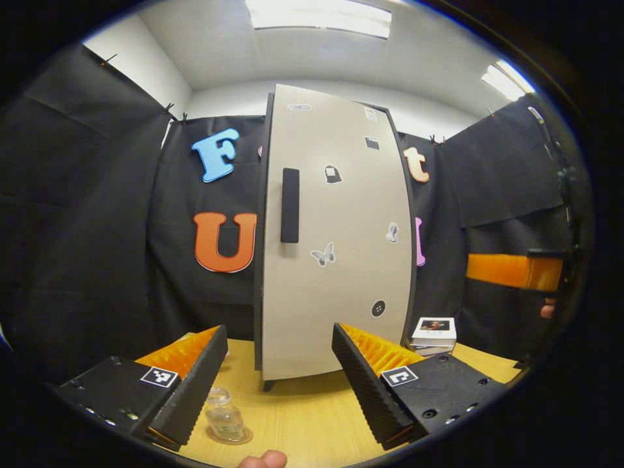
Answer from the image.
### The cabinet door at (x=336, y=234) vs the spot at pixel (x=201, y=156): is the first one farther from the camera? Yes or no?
No.

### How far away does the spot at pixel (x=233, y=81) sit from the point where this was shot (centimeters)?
143.1 centimeters.

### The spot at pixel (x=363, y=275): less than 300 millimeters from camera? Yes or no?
No.

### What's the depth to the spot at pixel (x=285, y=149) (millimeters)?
About 353 millimeters.

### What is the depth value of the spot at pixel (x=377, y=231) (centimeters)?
Close to 41.8 centimeters.

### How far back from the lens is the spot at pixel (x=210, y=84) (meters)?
I'd say 1.389 meters.

